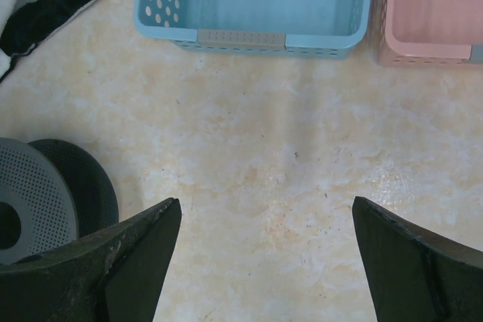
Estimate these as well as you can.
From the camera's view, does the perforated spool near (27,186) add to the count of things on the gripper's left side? yes
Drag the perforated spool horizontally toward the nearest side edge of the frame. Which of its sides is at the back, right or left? right
